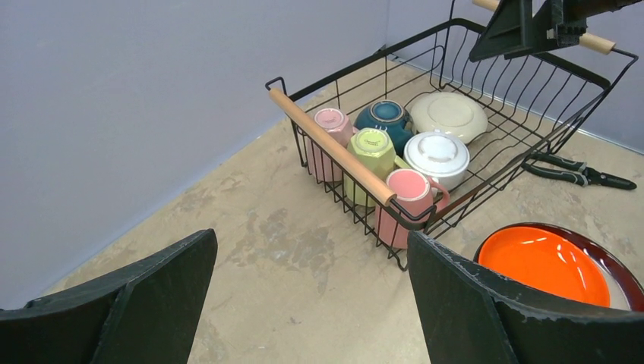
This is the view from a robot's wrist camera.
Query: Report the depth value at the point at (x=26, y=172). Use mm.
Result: 440 mm
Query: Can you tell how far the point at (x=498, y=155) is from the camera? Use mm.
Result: 623 mm
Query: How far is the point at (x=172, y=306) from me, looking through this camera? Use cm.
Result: 10.6 cm
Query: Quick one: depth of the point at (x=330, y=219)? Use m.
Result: 0.563 m
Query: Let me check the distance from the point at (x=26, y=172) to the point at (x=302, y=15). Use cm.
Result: 53.2 cm
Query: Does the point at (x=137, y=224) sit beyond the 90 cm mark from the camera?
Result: No
